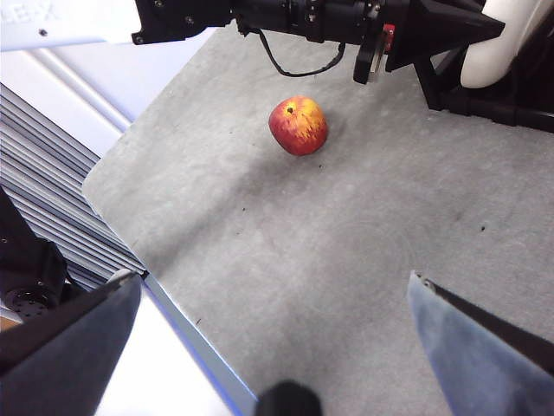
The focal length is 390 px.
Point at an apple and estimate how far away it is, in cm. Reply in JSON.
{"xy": [297, 120], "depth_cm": 48.5}
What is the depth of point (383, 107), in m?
0.51
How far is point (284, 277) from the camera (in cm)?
44.0
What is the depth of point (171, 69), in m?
1.50
